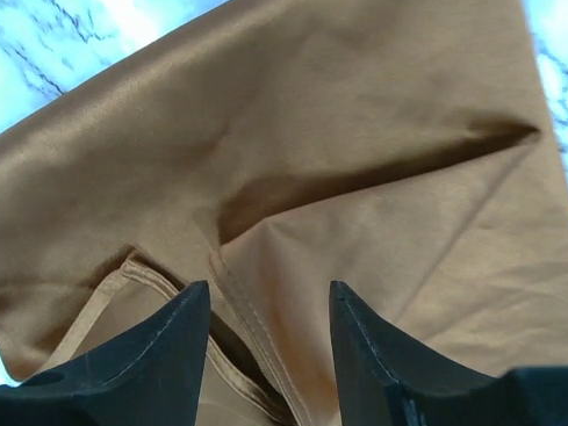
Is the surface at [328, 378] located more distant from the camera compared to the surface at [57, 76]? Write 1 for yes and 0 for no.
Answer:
1
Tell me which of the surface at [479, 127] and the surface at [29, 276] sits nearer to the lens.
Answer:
The surface at [479, 127].
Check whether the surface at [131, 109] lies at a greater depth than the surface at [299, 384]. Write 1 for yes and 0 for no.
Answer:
0
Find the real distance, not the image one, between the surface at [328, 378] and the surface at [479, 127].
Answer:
12.0 cm.
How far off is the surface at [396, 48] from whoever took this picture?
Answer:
15.2 cm.
